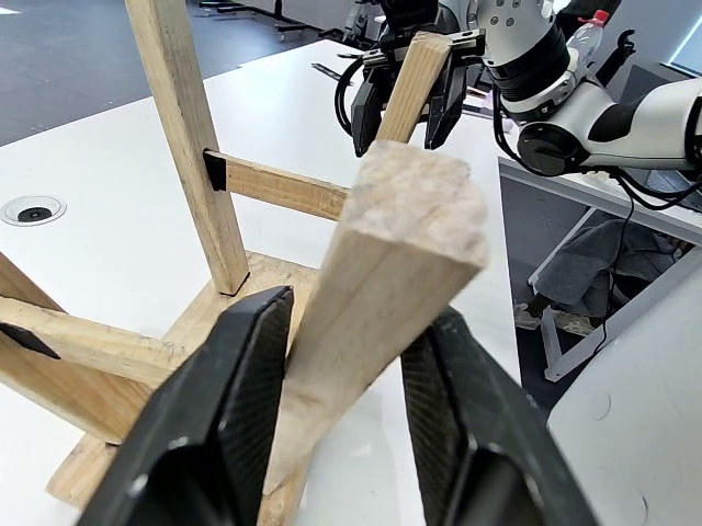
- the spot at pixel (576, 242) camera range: 116.2 centimetres.
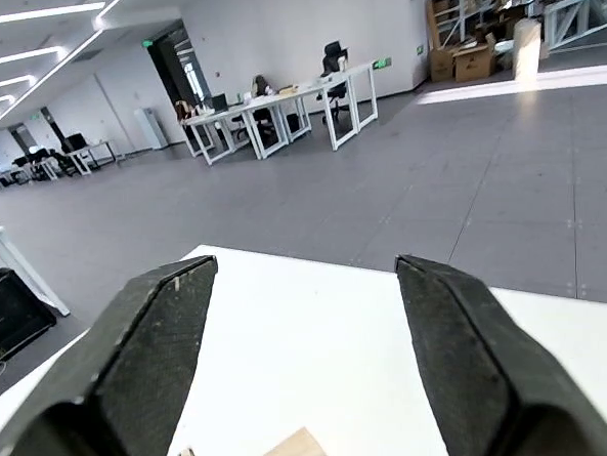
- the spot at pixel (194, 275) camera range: 8.3 centimetres.
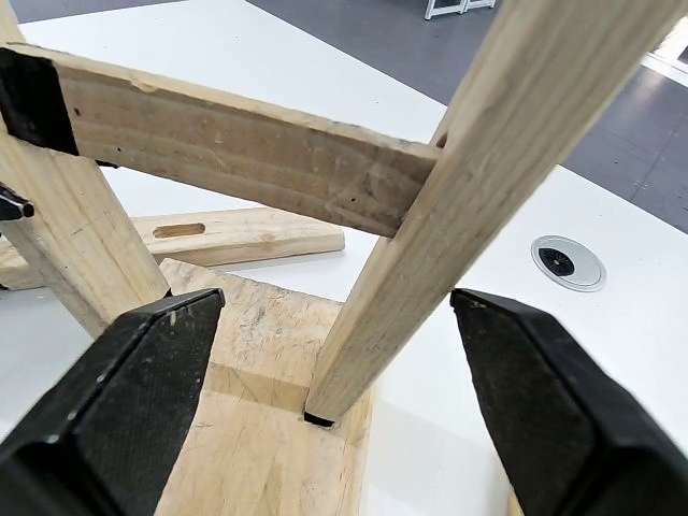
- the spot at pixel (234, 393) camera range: 14.7 centimetres.
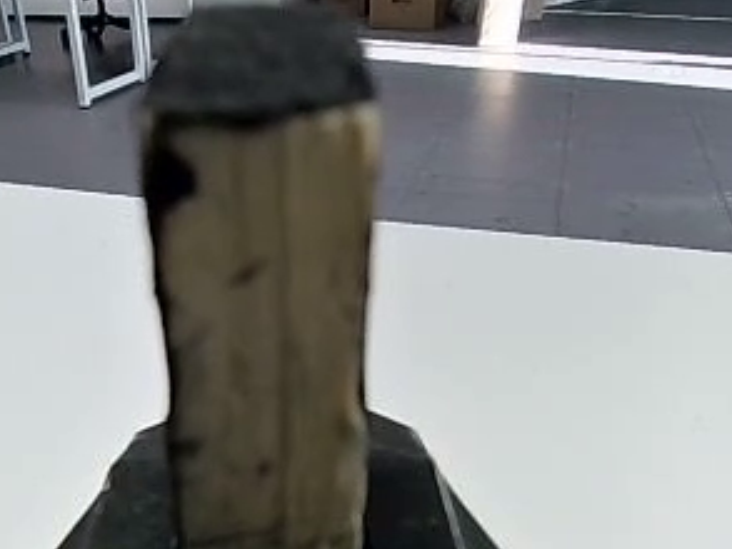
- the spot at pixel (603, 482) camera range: 26.6 centimetres.
